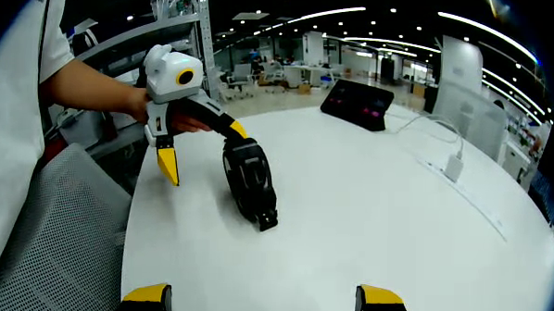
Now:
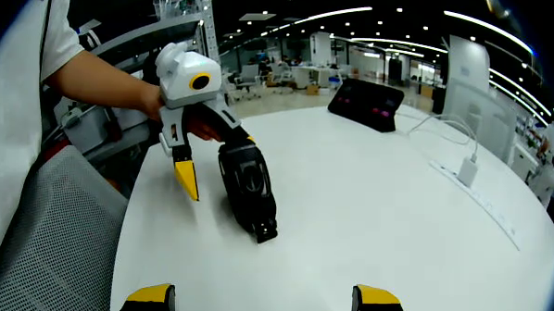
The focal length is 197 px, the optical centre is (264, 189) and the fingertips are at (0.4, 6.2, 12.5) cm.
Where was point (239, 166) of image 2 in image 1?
[244, 162]
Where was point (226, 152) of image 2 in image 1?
[232, 149]
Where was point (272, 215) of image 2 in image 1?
[273, 205]
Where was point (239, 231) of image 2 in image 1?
[242, 222]
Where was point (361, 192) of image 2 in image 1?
[353, 187]
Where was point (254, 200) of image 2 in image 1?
[256, 193]
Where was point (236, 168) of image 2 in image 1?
[242, 164]
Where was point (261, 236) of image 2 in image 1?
[264, 224]
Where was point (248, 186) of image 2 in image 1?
[253, 180]
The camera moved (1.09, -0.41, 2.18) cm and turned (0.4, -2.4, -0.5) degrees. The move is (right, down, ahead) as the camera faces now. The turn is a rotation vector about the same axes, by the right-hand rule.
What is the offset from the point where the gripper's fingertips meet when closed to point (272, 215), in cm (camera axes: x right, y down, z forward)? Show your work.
Match in image 1: (273, 205)
Lens distortion: small
With the camera's turn undone = (273, 205) rotated by (-0.4, 2.4, 0.5) degrees = (281, 207)
Disparity in x = 281 - 272 = 9 px, too small to triangulate
Depth by eye ~ 21.5 cm
Right of the camera = (x - centre x) * depth / focal length = (272 - 264) * 21.5 / 197 = 0.9 cm
Down from the camera = (y - centre y) * depth / focal length = (215 - 189) * 21.5 / 197 = 2.8 cm
From the fingertips = (right, down, depth) - fingertips = (0.9, 2.8, 21.5) - (0.4, 6.2, 12.5) = (0.5, -3.4, 9.0) cm
Would the fingertips close on that exact spot? no
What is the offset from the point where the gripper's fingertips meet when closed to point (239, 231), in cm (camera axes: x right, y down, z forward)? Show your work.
Match in image 1: (242, 222)
Lens distortion: small
With the camera's turn undone = (242, 222) rotated by (-0.4, 2.4, 0.5) degrees = (250, 223)
Disparity in x = 250 - 239 = 11 px
Pixels from centre = 250 - 264 = -14 px
Depth = (focal length * move right - pixels from centre * move ahead) / disparity = (197 * 1.09 - (-14) * 2.18) / 11 = (214.73 - (-30.52)) / 11 = 245.25 / 11 = 22.3 cm
Right of the camera ~ -2.9 cm
Down from the camera ~ 5.0 cm
From the fingertips = (right, down, depth) - fingertips = (-2.9, 5.0, 22.3) - (0.4, 6.2, 12.5) = (-3.3, -1.2, 9.8) cm
Would the fingertips close on that exact spot? no
